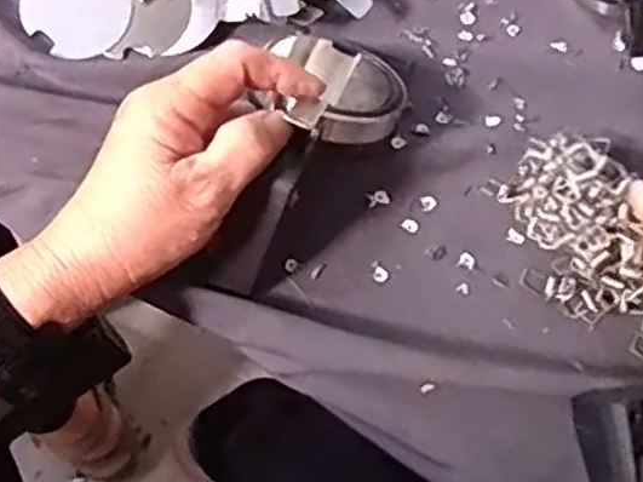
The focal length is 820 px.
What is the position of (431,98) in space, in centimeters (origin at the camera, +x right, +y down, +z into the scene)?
(5.4, -7.1, 41.8)

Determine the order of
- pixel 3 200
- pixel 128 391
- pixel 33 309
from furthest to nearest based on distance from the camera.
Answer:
pixel 128 391
pixel 3 200
pixel 33 309

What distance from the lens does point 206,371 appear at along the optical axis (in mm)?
832

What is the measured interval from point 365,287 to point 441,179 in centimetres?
6.7

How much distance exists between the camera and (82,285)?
1.031 feet

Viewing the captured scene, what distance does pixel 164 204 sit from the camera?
0.313 meters

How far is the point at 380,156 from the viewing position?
1.329 feet

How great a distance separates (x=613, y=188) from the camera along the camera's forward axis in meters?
0.390

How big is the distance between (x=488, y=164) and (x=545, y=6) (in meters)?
0.103

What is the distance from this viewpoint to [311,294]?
0.378 meters

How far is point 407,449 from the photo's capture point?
37.8 centimetres

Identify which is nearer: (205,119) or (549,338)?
(205,119)

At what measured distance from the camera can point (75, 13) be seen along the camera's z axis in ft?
1.331

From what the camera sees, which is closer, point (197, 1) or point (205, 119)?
point (205, 119)

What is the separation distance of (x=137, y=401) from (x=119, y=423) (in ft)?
0.229

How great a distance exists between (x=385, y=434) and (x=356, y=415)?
0.050 ft

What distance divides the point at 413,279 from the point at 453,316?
25 mm

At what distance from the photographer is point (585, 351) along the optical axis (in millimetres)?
391

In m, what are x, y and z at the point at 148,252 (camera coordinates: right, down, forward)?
(-0.068, 0.005, 0.318)

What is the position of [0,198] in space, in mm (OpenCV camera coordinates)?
(-153, -20, 377)

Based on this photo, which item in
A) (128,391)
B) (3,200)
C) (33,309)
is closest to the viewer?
(33,309)

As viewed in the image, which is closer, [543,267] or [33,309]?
[33,309]

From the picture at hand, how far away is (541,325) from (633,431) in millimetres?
88
